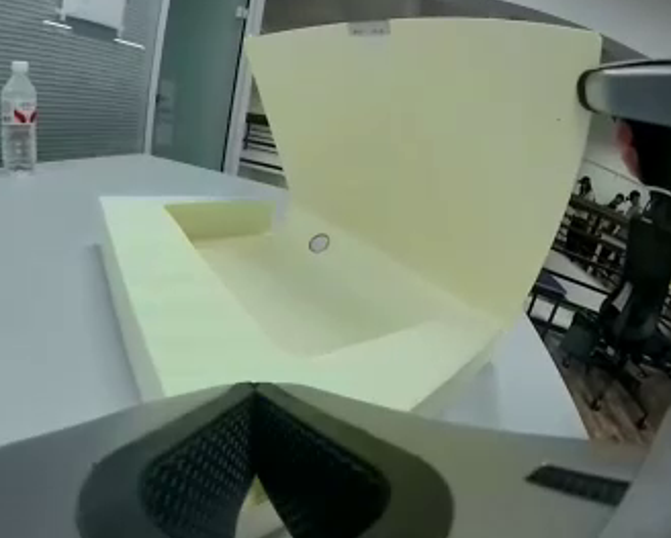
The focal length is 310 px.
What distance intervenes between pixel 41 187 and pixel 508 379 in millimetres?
694

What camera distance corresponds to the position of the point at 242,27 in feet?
5.898

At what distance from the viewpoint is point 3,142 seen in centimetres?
32.5

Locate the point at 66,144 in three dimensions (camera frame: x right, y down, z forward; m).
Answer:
(-1.079, -0.507, 0.884)

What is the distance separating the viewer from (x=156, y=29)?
3.526ft

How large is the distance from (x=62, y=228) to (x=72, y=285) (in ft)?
0.457

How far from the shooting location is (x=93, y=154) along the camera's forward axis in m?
1.038

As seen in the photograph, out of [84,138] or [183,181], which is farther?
[84,138]

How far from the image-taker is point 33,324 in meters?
0.148

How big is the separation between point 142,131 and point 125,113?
0.154 meters

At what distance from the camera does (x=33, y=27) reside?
536mm

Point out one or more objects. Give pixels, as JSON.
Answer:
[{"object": "raised cover", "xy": [424, 142]}, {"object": "water bottle", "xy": [19, 117]}]

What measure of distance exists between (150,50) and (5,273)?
154.4cm

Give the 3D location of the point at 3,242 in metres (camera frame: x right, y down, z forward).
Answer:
(-0.340, -0.019, 0.202)

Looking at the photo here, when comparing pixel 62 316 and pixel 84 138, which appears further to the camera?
pixel 84 138

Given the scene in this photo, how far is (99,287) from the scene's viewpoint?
8.27 inches

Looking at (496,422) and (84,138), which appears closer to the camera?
(496,422)

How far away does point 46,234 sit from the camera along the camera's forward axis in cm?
24.6
